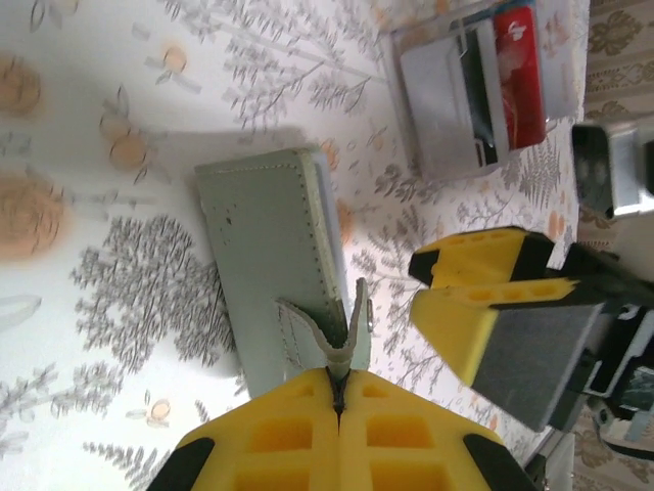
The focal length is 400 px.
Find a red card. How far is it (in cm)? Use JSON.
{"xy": [516, 43], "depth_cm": 25.0}
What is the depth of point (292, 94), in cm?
20.1
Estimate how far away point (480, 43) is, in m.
0.242
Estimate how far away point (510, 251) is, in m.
0.217
